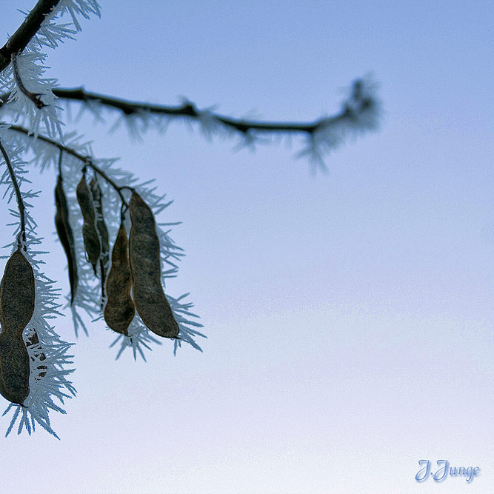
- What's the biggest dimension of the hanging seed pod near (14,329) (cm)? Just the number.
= 6.7
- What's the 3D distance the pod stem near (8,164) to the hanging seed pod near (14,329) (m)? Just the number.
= 0.076
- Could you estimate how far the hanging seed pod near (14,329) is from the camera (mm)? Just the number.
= 376
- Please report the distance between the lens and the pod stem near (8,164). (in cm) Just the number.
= 38.9
